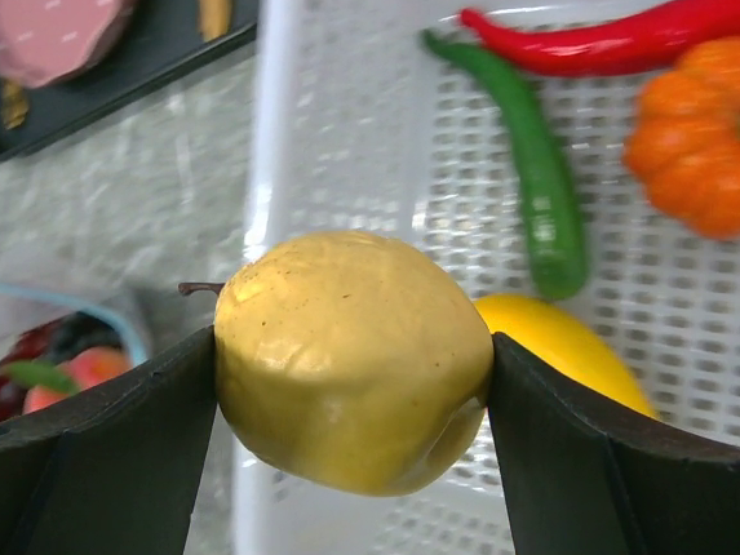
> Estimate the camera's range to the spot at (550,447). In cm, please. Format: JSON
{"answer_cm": 9.0}
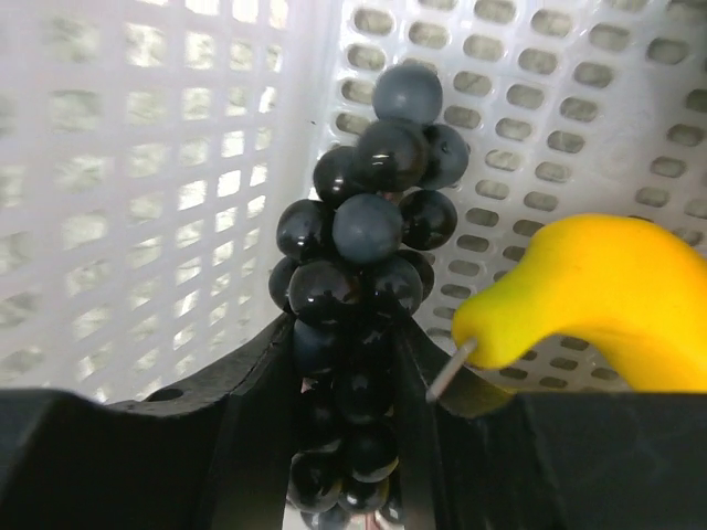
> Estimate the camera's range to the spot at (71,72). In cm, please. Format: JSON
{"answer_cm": 6.4}
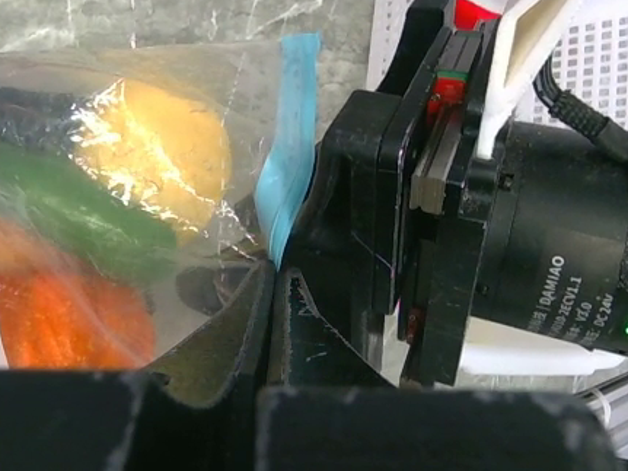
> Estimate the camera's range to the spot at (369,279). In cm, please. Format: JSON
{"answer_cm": 13.7}
